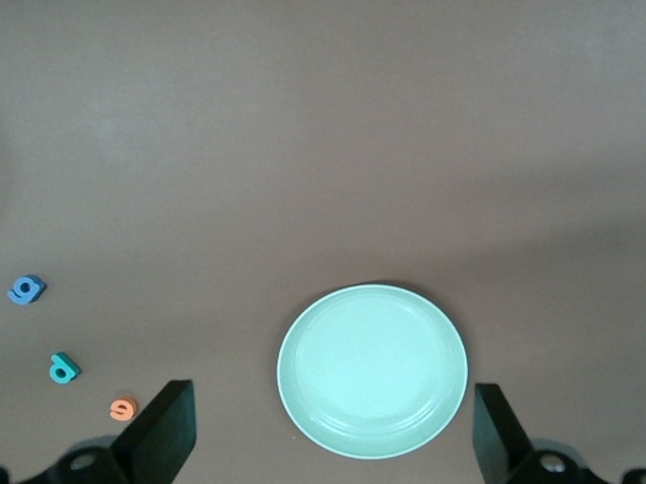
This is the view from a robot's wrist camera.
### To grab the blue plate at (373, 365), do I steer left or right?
Right

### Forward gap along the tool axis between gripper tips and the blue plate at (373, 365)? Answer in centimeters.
33.8 centimeters

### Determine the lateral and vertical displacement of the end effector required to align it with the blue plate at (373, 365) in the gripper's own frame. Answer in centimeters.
Right: 1.8 centimeters; down: 13.7 centimeters

